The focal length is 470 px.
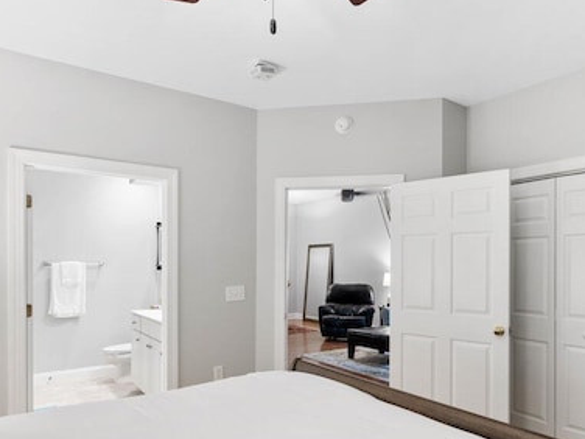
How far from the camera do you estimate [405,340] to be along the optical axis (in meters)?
3.43

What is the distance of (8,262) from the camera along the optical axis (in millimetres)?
2803

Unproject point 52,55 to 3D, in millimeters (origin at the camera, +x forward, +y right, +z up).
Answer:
(2979, -1444, 975)

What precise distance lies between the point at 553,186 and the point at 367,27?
1.71m

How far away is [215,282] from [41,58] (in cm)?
184

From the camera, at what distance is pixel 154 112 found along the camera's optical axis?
344 centimetres

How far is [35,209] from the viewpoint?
4.88m

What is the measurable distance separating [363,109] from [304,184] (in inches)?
29.0

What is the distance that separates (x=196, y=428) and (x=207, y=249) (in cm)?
212

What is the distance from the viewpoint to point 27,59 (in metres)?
2.98

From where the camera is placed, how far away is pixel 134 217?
5426 mm

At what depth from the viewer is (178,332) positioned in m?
3.39

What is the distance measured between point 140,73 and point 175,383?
84.8 inches

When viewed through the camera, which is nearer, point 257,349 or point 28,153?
point 28,153

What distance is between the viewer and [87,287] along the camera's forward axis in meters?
5.12

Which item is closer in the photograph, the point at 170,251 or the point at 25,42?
the point at 25,42

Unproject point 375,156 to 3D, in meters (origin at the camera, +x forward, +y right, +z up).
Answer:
(3.67, 0.65, 0.48)

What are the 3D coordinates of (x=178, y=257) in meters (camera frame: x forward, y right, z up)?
(3.44, -0.83, -0.29)

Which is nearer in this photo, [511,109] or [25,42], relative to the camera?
[25,42]

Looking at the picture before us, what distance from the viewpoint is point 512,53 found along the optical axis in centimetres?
290

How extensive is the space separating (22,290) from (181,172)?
1305 millimetres
